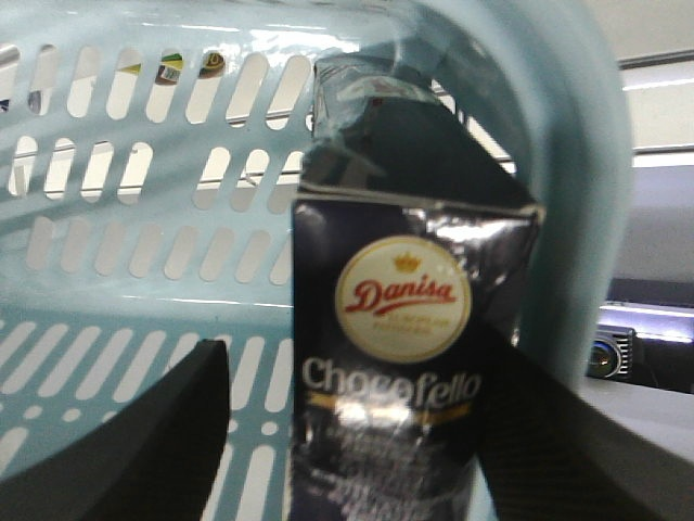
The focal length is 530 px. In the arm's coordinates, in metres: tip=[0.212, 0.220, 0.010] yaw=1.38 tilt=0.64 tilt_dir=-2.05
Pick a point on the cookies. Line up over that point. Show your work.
Cookies: pixel (401, 359)
Where the gripper would land: (349, 381)
Offset right in the picture ≈ 0.022 m
Offset up in the picture ≈ 0.017 m
Picture right, in the arm's axes = (cos(yaw), sin(yaw)) = (cos(1.38), sin(1.38)) = (0.190, 0.982)
Picture up, in the arm's axes = (-sin(yaw), cos(yaw)) = (-0.982, 0.190)
Move = offset right · picture right + offset up · picture up = 0.022 · (0.190, 0.982) + 0.017 · (-0.982, 0.190) = (-0.013, 0.025) m
Target = tip + move = (0.212, 0.220) + (-0.013, 0.025) = (0.199, 0.245) m
Distance to move = √((-0.013)² + 0.025²) = 0.028 m
Lined up to begin with (within 0.02 m)? 0.028 ≥ 0.02, so no
